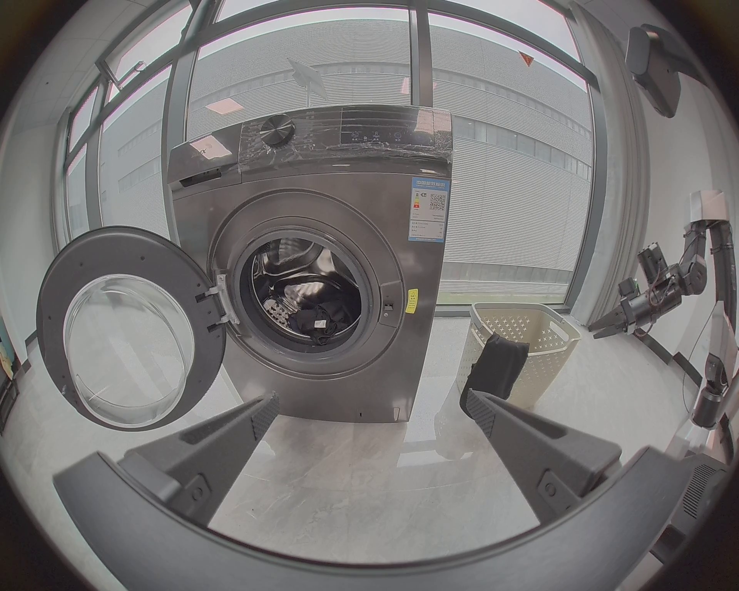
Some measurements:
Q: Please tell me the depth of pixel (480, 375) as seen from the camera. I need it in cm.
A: Approximately 50.0 cm.
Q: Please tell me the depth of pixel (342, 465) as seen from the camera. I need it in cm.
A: Approximately 47.2 cm.
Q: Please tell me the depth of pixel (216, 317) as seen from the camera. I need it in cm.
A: Approximately 38.0 cm.
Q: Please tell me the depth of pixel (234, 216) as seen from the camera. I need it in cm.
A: Approximately 33.0 cm.
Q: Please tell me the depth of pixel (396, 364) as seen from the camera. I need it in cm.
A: Approximately 46.9 cm.
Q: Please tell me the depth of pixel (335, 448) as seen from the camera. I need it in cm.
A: Approximately 51.9 cm.
